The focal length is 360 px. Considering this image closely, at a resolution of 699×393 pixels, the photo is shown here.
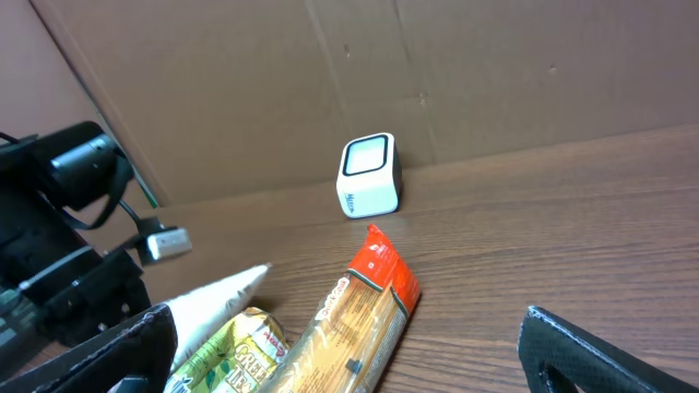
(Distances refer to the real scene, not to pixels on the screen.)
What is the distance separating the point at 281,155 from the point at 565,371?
2.410 feet

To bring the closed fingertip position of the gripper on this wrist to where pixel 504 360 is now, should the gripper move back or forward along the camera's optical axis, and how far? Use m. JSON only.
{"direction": "forward", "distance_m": 0.174}

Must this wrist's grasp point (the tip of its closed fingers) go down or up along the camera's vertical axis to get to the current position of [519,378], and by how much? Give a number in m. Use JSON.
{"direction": "down", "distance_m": 0.098}

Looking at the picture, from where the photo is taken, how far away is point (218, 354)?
30.7 cm

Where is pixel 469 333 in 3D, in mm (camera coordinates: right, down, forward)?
(105, 118, 301)

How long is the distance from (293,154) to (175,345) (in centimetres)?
67.9

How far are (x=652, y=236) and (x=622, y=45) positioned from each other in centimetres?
27.8

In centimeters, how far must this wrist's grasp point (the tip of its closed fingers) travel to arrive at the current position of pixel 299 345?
20.7

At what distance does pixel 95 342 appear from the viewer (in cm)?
7.1

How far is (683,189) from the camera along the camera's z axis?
0.367 meters

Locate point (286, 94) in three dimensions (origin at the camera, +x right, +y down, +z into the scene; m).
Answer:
(-0.117, -0.196, 0.692)

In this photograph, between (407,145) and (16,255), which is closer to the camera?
(16,255)

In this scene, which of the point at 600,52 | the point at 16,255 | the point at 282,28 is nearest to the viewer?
the point at 16,255

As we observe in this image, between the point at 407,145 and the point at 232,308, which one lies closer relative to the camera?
the point at 232,308

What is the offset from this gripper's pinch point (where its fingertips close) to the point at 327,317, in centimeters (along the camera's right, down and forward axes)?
(-1.6, 6.7, 19.9)

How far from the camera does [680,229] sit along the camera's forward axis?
323 mm

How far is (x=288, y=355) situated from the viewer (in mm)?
280

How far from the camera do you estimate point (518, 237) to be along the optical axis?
0.388 m

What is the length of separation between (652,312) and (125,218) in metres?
1.138

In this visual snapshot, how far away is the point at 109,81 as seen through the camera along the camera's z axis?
88.1 cm

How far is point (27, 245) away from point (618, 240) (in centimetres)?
51.2

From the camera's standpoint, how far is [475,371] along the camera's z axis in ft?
0.885

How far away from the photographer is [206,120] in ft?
2.666

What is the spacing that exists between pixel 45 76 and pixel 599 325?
4.023ft

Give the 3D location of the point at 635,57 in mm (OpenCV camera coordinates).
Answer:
(376, -179, 457)

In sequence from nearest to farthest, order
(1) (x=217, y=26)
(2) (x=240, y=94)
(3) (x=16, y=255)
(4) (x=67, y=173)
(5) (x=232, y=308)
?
(3) (x=16, y=255)
(4) (x=67, y=173)
(5) (x=232, y=308)
(1) (x=217, y=26)
(2) (x=240, y=94)
